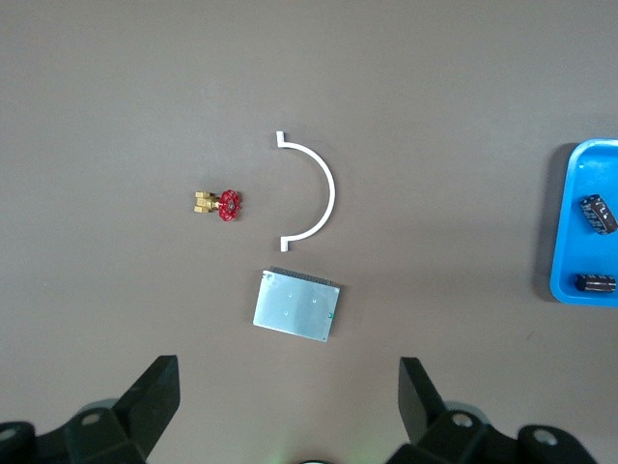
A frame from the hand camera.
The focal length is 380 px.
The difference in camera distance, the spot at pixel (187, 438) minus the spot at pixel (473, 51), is 5.3 inches.
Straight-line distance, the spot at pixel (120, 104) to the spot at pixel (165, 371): 24.7 inches.
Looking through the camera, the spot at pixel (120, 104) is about 24.9 inches away.
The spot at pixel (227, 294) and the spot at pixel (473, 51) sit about 22.6 inches from each other.
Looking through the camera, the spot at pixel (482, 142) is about 23.8 inches away.
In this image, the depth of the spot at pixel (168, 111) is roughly 24.8 inches.
